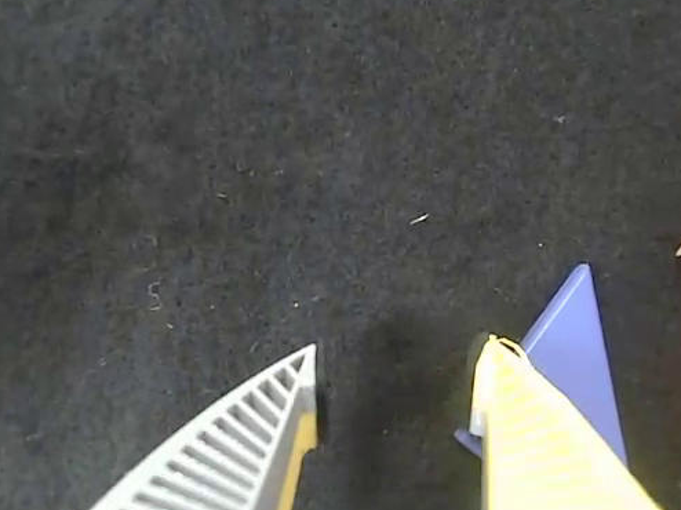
[request] Checking: how far is the purple triangle located at 578,343 from my camera right now (m)? Reply in plain English.
[reply] 0.138 m or so.
[request] Determine the distance from the purple triangle located at 578,343 to point 153,361. [m] Reply in plain English.
[reply] The distance is about 0.096 m.
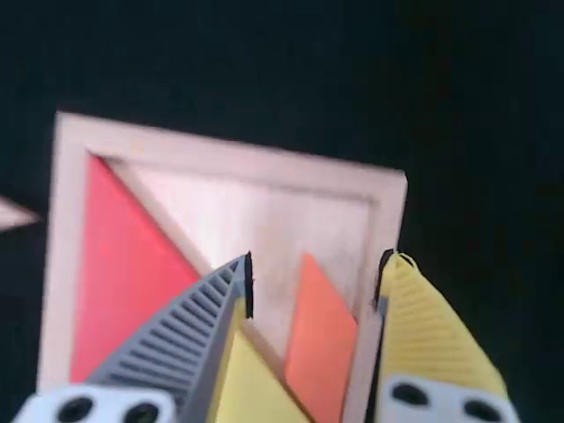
[request] Checking: how far is the tray located at 225,154 from my camera right now (m)? Reply in plain English.
[reply] 0.140 m or so.
[request] Determine the distance from the tray located at 225,154 to the red triangle located at 115,265. [m] Reply in plain English.
[reply] The distance is about 0.053 m.
